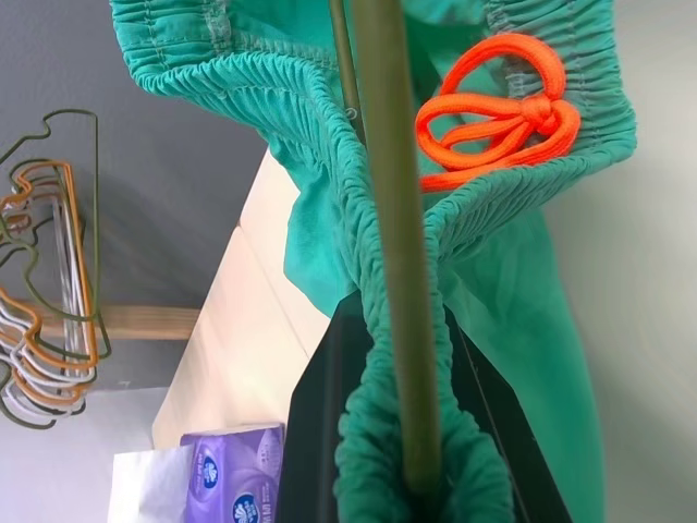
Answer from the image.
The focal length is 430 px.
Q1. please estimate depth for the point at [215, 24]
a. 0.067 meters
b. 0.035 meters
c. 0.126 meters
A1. c

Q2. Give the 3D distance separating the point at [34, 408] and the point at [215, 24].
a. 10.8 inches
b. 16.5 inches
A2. b

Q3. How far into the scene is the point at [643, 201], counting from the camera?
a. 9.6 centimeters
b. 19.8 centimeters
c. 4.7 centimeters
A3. b

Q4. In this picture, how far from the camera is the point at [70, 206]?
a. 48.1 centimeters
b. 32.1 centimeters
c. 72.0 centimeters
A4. a

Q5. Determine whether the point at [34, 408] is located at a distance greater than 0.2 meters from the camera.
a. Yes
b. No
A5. a

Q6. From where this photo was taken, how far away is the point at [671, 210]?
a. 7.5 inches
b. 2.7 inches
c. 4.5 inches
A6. a

